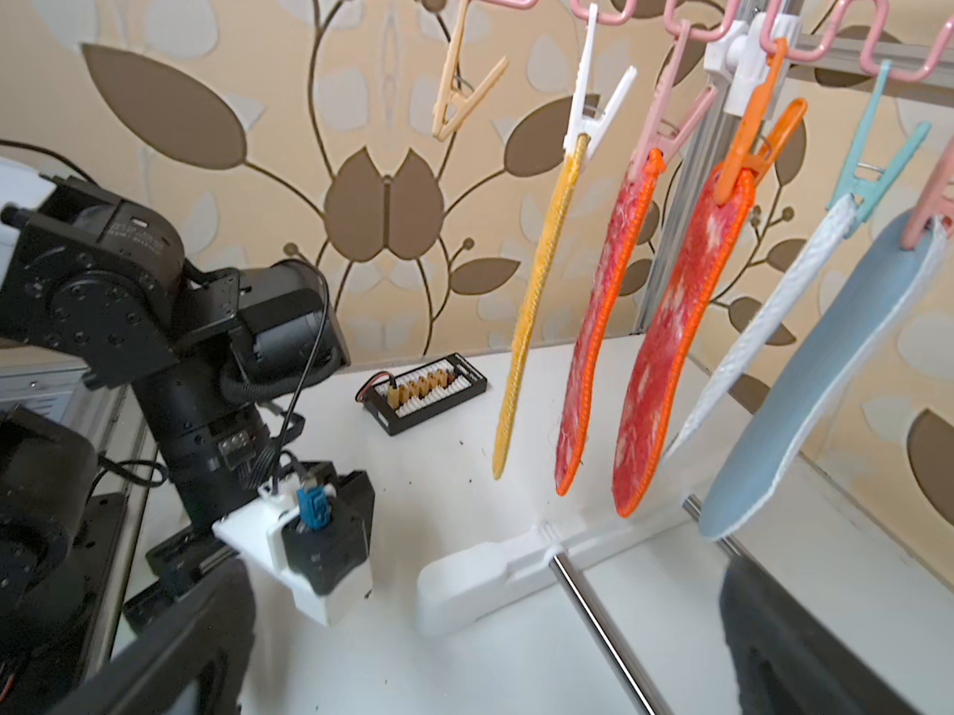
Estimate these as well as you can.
Q1. If a divider were set up midway between the orange clip seen at (x=739, y=157) and the pink clip seen at (x=917, y=221), which compartment would the pink clip seen at (x=917, y=221) end up in, from the camera's view: left or right?
A1. right

Q2. Seen by the camera, which item is not farther right, the orange clip seen at (x=739, y=157) or the pink clip seen at (x=917, y=221)?
A2. the orange clip

